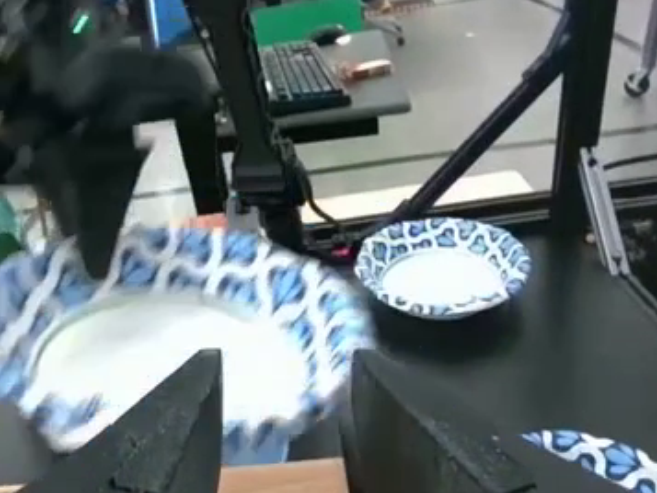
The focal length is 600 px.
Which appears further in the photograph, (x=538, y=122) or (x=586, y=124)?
(x=538, y=122)

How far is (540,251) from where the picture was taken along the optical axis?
76.8cm

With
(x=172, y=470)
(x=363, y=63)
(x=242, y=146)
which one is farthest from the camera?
(x=363, y=63)

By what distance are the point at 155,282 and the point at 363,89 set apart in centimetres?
94.2

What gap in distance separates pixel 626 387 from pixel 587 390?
0.108 ft

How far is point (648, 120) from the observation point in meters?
3.17

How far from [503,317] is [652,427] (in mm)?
176

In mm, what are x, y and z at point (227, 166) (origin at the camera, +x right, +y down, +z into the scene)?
(-202, -157, 1163)

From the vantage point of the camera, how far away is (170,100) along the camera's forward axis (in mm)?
274

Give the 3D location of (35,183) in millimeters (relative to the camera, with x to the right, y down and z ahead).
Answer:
(-155, -34, 297)

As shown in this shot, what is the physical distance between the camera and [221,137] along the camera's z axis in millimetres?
1117

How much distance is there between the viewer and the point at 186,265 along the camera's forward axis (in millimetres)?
327

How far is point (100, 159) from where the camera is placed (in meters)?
0.29

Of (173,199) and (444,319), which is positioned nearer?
(444,319)

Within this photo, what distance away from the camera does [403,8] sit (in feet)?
17.12

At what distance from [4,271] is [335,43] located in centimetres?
133.2

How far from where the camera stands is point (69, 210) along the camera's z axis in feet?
0.96

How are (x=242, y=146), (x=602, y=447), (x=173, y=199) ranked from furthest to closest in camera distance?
(x=173, y=199)
(x=242, y=146)
(x=602, y=447)

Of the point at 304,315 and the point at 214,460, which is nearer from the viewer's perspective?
the point at 214,460

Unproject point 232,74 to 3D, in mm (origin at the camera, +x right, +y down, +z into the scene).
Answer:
(-103, -182, 632)

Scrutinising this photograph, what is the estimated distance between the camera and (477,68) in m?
4.12

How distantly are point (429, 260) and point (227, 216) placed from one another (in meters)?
0.31

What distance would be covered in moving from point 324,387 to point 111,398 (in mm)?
99
